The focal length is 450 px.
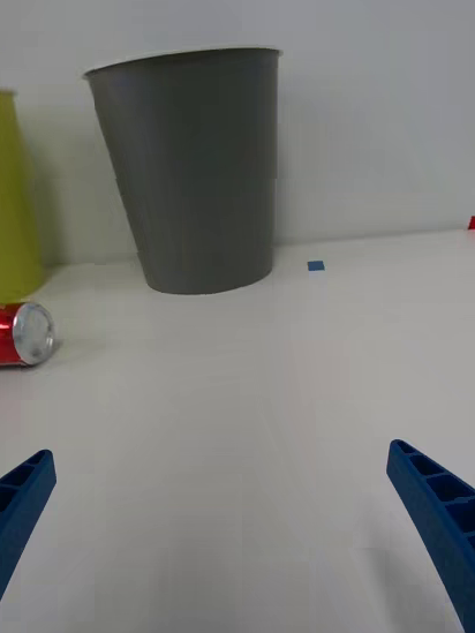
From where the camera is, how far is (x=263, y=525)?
0.679 ft

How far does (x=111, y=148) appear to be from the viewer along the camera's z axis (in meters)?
0.460

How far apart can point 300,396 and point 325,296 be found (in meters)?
0.175

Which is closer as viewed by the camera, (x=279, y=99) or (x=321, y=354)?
(x=321, y=354)

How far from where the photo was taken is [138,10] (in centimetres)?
53.2

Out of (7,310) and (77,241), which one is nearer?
(7,310)

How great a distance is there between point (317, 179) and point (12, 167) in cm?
37.6

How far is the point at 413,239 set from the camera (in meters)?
0.610

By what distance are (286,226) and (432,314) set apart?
28.9cm

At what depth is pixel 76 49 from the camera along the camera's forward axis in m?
0.552

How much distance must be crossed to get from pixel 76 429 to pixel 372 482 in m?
0.183

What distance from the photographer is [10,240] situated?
519 mm

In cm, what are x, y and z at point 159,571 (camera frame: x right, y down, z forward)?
(-3.3, 10.9, 18.9)

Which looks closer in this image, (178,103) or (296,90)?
(178,103)

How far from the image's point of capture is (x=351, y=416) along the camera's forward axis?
0.899ft

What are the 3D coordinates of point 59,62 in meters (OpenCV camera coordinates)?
(-0.222, -0.317, 0.559)

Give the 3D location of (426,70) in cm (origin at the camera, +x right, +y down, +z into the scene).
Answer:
(22.4, -29.3, 54.9)

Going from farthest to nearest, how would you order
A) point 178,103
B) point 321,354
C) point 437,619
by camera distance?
point 178,103
point 321,354
point 437,619

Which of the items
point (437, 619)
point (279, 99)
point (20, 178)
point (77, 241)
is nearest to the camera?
point (437, 619)

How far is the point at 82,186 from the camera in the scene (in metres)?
0.624

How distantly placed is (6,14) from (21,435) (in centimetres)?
52.8

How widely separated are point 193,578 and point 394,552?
0.085 metres

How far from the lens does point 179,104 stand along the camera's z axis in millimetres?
403
